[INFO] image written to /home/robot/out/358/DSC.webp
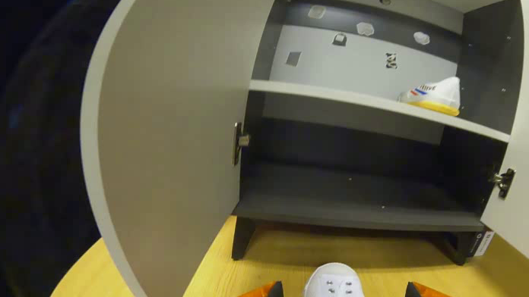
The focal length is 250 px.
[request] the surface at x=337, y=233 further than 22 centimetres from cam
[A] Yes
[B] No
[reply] A
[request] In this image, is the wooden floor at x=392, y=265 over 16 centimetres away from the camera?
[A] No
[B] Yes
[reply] B
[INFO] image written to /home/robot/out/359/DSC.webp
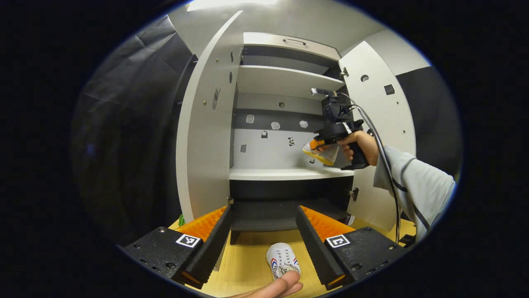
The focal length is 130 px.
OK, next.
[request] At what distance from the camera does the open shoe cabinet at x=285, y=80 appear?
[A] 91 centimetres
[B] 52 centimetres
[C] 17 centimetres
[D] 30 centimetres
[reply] B
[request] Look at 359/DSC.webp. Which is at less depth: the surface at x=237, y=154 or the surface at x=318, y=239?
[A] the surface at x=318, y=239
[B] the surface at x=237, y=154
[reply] A
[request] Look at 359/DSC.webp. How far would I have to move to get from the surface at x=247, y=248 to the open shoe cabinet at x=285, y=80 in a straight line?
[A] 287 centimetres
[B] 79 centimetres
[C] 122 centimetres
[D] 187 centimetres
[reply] B
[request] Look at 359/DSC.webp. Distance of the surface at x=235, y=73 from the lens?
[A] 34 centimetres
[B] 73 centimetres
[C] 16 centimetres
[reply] A
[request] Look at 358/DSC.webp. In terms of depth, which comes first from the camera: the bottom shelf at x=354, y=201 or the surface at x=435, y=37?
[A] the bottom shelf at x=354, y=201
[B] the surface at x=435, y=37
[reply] A
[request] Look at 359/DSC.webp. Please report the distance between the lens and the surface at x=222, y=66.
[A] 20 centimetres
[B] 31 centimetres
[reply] A
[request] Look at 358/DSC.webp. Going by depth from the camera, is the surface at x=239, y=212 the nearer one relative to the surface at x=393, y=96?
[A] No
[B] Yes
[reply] B
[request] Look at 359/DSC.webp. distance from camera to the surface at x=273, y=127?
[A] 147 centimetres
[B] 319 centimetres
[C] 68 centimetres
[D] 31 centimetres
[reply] C
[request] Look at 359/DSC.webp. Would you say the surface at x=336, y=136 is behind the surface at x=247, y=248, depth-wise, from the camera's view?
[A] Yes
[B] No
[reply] B
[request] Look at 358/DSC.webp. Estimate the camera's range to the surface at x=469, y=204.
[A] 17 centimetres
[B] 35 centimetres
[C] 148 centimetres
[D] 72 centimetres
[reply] B
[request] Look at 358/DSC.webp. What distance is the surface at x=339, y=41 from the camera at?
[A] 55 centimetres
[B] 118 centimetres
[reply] A
